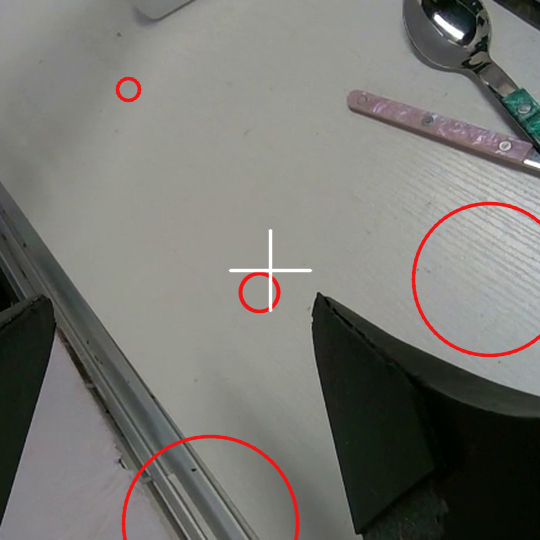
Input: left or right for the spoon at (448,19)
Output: It's right for the spoon at (448,19).
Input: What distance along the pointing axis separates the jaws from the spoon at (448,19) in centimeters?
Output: 20.5 centimetres or so.
